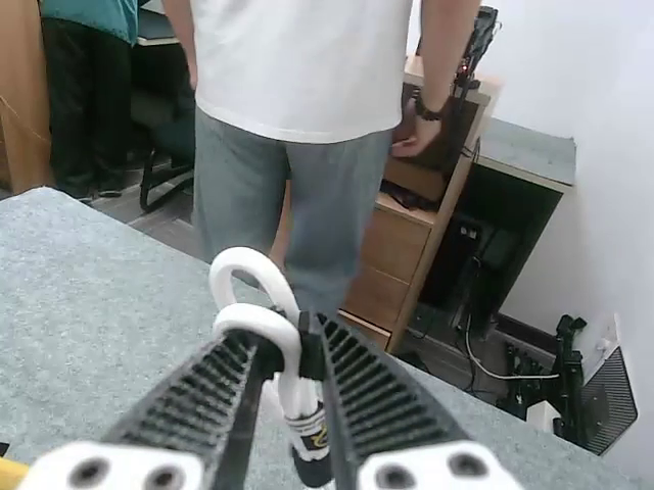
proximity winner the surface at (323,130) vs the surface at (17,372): the surface at (17,372)
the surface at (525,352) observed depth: 167 cm
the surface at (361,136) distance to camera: 77 cm
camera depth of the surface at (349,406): 9 cm
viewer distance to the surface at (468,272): 163 cm
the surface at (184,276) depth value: 62 cm
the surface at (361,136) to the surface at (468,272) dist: 101 cm
